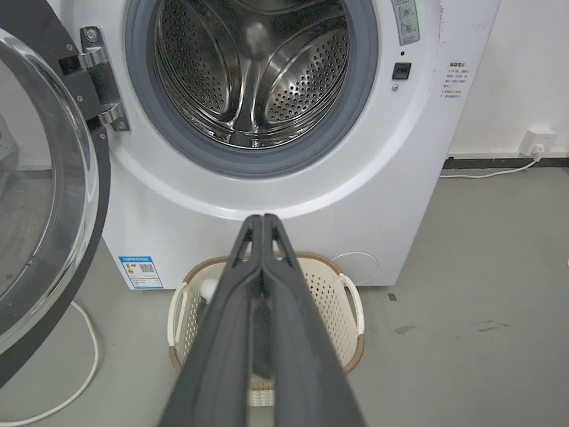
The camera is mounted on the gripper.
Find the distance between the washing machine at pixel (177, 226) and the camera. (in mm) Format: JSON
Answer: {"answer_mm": 527}
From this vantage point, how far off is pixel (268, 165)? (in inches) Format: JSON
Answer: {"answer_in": 18.8}
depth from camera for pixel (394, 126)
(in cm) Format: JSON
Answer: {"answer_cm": 44.1}
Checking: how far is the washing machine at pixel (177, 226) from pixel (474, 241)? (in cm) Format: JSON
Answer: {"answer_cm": 78.8}
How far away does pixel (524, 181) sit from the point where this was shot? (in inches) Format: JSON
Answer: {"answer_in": 41.2}
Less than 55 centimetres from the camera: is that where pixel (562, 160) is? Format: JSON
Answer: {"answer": false}
